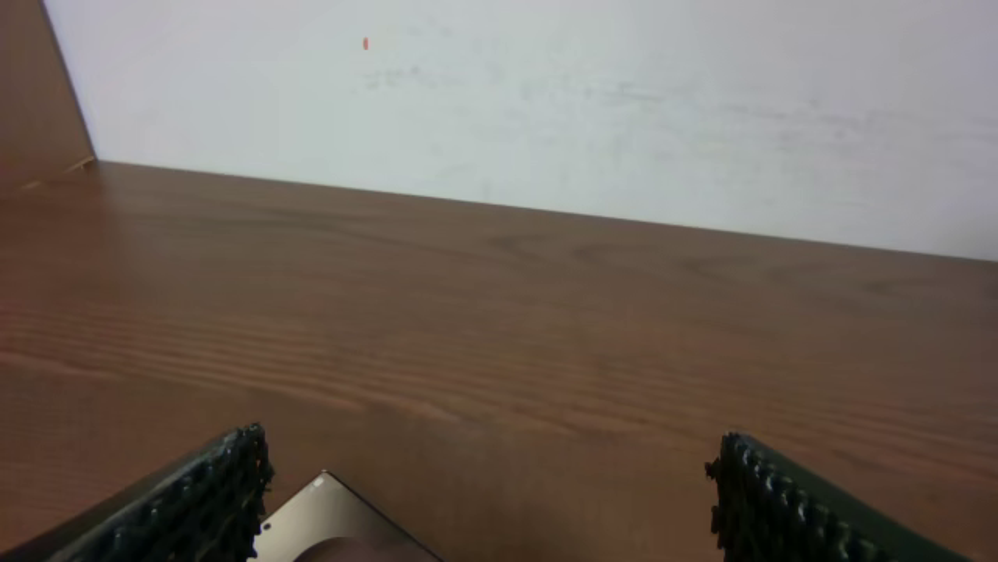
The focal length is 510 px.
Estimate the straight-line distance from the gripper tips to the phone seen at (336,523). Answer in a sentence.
The gap between the jaw tips and the phone seen at (336,523) is about 187 millimeters.
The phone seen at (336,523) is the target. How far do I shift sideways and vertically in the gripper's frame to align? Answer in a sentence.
The in-plane displacement from the gripper axis to the phone seen at (336,523) amounts to 80 millimeters to the left and 140 millimeters down.
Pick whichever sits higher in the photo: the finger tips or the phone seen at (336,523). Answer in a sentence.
The finger tips are higher in the photo.
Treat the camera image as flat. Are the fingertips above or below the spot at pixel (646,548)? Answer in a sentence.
The fingertips appear above the spot at pixel (646,548) in the camera image.
